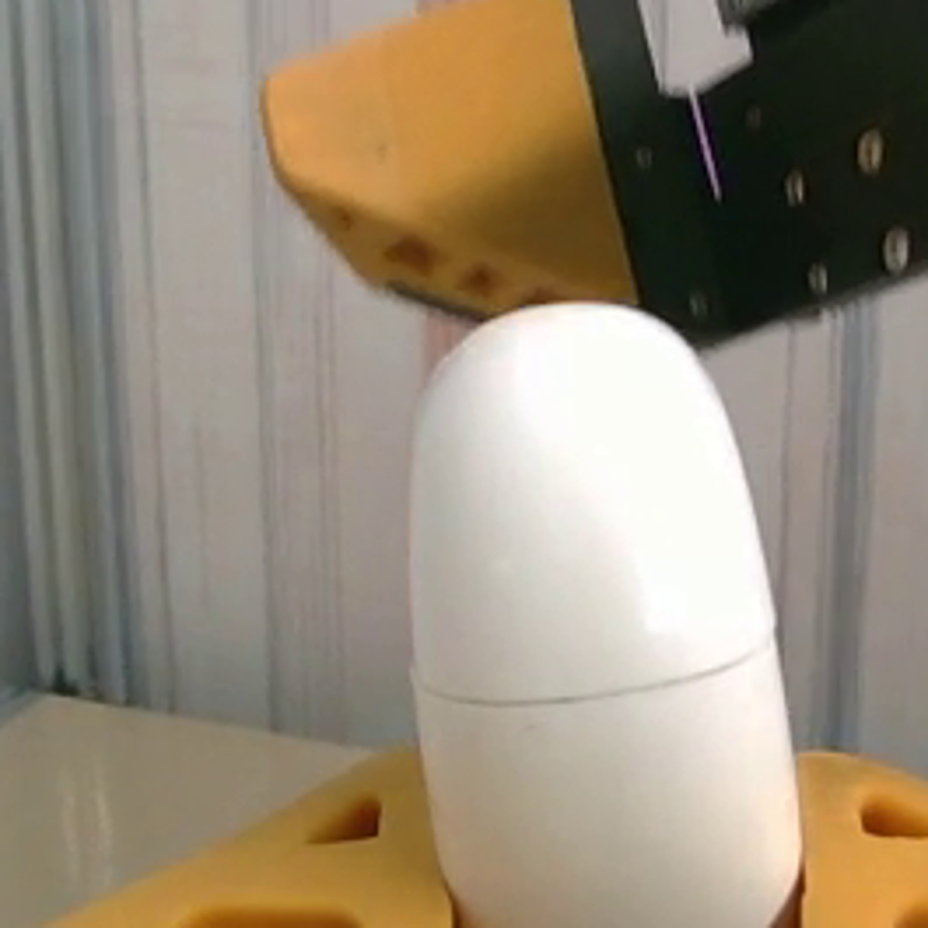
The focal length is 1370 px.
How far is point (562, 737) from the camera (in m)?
0.07
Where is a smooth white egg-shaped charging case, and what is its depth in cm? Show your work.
Pixel: (597, 684)
Opposite edges: (419, 724), (780, 676)
Apparent size = √((780 − 419)² + (724 − 676)²) = 364 px
Actual size ≈ 1.9 cm
Depth = focal length × actual size / apparent size = 1370 × 1.9 / 364 = 7.2 cm
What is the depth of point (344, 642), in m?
0.83
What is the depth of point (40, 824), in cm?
67.3
